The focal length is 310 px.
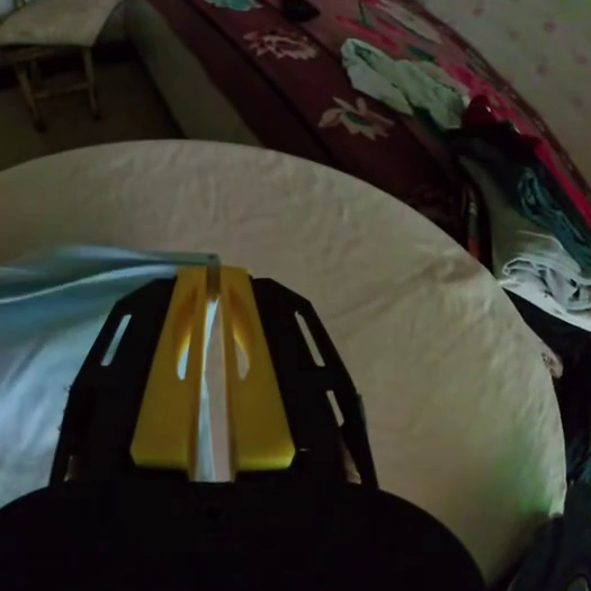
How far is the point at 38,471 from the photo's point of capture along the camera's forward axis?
0.158 meters

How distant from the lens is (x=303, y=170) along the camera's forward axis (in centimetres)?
37.2

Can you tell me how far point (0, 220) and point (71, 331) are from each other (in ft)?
0.538

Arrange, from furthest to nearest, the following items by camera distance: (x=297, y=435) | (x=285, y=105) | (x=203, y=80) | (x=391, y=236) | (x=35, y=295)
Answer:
1. (x=203, y=80)
2. (x=285, y=105)
3. (x=391, y=236)
4. (x=35, y=295)
5. (x=297, y=435)

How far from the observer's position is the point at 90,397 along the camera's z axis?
6.2 centimetres

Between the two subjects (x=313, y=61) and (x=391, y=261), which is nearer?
(x=391, y=261)

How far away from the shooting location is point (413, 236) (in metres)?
0.400

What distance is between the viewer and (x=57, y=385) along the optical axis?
0.183m

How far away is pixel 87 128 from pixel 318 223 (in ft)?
4.280

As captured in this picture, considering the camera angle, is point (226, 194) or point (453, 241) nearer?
point (226, 194)

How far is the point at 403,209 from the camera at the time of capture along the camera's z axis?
0.413 meters

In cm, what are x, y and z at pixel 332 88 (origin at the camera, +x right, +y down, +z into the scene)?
(9.8, -41.4, 56.5)

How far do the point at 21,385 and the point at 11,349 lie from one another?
0.103ft

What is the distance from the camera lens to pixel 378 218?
38.7 centimetres

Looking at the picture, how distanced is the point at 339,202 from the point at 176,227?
19.7 cm

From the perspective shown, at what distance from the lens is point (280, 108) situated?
1.785 ft

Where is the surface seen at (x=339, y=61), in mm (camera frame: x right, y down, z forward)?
(135, -534, 619)

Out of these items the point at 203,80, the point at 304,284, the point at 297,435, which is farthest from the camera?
the point at 203,80

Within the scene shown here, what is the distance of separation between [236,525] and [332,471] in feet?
0.079

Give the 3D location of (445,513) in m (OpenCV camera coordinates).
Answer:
(0.177, 0.233, 0.286)

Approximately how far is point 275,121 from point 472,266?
442mm

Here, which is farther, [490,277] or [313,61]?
[313,61]

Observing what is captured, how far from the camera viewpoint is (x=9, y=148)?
0.873 meters
